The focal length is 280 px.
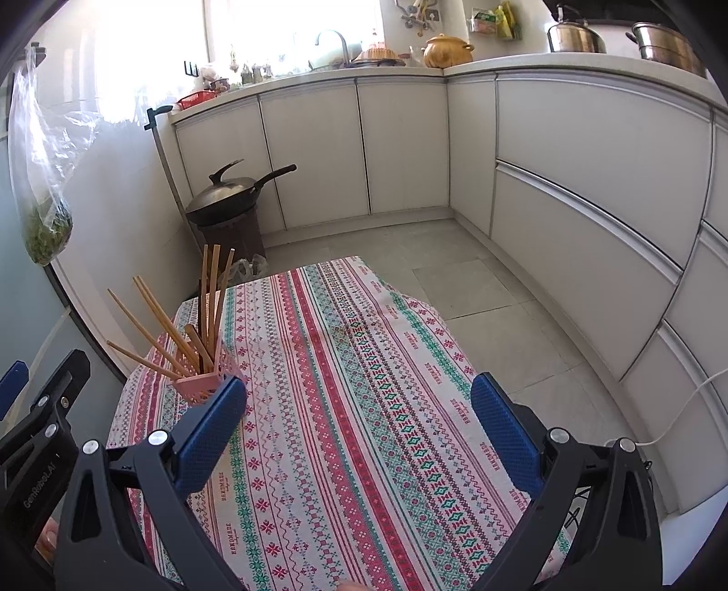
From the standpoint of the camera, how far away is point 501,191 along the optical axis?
827 millimetres

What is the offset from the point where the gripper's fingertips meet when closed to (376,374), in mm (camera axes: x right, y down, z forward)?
(23, 66, 247)

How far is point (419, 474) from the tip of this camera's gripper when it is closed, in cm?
21.0

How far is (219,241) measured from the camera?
93.9cm

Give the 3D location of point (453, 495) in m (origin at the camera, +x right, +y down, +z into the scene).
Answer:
(0.099, 0.205, 0.231)

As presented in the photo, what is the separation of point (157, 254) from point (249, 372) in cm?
68.0

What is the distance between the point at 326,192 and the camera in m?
1.17

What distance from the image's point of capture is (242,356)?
423 millimetres

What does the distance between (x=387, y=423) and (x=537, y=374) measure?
1.695 feet

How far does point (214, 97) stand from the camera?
949 millimetres

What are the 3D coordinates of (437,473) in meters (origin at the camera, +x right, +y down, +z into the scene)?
(0.086, 0.189, 0.255)

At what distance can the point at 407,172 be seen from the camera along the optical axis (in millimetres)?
1159

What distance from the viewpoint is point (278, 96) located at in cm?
86.9

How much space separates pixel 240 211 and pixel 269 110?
454mm

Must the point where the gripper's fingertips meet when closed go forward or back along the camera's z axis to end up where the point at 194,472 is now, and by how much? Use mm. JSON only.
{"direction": "back", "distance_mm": 71}

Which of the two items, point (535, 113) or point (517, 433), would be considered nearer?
point (517, 433)

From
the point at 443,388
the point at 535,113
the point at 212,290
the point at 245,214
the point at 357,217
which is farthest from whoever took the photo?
the point at 357,217

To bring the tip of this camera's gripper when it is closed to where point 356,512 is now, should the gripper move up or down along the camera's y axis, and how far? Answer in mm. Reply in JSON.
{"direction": "down", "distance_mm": 185}

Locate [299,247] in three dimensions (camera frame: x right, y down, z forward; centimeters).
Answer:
(-27.7, -24.2, 125.8)

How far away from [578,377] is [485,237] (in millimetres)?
681

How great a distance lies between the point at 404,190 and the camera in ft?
3.99

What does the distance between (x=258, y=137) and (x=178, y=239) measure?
0.52m

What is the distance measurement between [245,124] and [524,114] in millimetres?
1016

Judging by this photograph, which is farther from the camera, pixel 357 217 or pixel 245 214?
pixel 357 217

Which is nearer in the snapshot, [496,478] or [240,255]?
[496,478]

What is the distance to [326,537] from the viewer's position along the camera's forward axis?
21.0cm

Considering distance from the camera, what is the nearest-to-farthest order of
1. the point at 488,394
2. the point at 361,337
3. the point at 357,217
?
the point at 488,394
the point at 361,337
the point at 357,217
